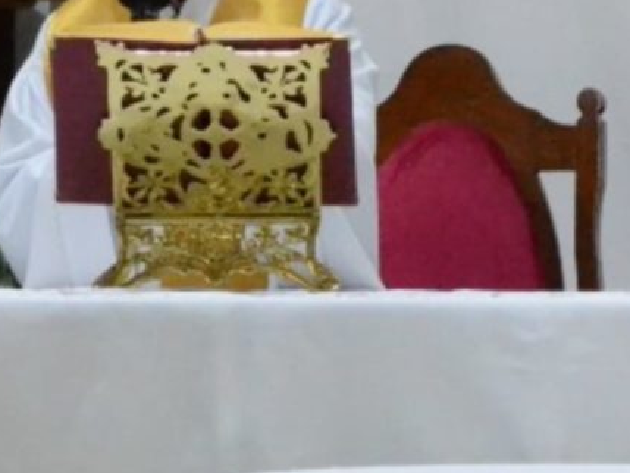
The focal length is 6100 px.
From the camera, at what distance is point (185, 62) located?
6.25 m

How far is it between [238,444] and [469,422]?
0.22 m

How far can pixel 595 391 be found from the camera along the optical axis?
564 centimetres

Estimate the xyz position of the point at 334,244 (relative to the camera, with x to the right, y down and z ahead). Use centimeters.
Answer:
(2, 1, 737)

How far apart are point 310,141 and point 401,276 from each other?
9.71ft

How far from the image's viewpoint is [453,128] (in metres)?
9.34

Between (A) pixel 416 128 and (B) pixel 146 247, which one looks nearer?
(B) pixel 146 247

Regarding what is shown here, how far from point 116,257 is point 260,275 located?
482 millimetres

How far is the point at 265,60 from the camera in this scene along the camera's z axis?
247 inches

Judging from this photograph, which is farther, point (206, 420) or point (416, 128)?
point (416, 128)

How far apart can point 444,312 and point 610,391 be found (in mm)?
173

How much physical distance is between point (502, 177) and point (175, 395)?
3.58 m

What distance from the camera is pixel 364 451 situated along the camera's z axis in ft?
18.8

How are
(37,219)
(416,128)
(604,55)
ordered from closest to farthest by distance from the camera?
(37,219) < (416,128) < (604,55)

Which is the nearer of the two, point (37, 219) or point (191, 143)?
point (191, 143)

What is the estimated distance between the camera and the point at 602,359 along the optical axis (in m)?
5.63

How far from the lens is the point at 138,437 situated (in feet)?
18.9

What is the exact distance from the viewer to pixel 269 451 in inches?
226

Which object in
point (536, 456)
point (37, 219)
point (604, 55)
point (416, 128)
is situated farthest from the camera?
point (604, 55)

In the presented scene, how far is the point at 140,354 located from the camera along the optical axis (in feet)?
18.9

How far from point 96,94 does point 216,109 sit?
15 centimetres

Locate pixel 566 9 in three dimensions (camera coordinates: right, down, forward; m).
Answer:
(0.50, -0.45, 12.01)

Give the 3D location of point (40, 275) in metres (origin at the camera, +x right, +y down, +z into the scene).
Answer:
(-0.35, 0.05, 7.68)
